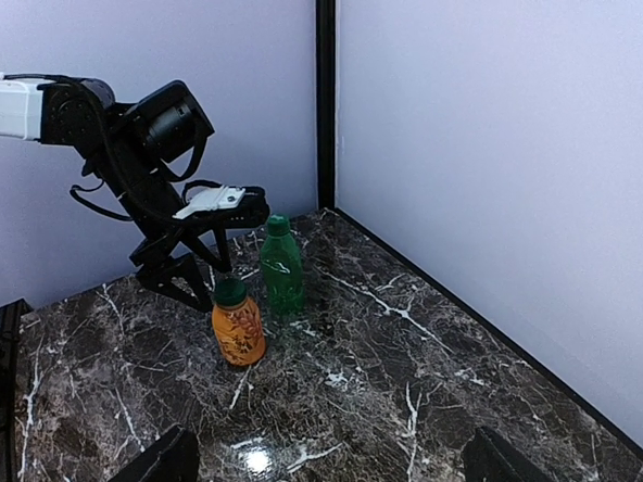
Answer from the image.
Would the orange bottle seen at 239,331 remain out of reach after the fingertips travel 15 centimetres straight toward it? Reply YES or NO.
=> YES
Is the slim green bottle seen at 282,273 currently positioned left of the claw? Reply YES or NO.
=> YES
